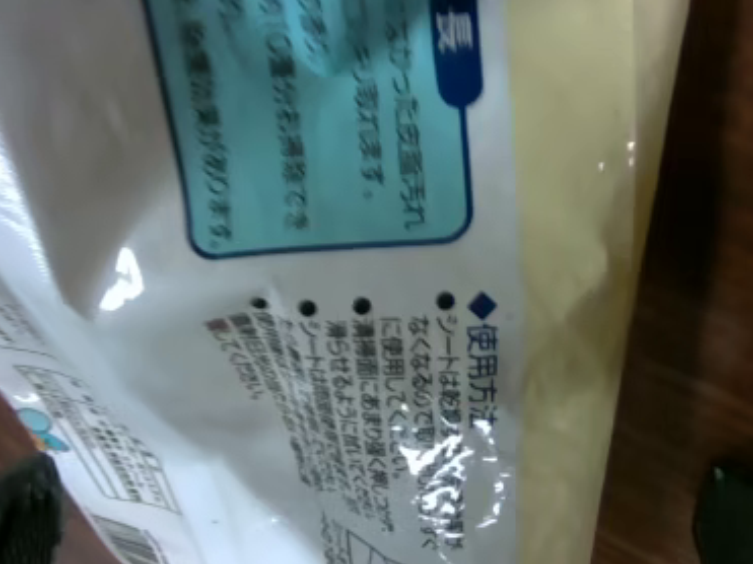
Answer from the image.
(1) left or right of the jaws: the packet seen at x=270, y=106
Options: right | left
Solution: left
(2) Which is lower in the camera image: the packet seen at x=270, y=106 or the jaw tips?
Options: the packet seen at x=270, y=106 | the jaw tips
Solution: the jaw tips
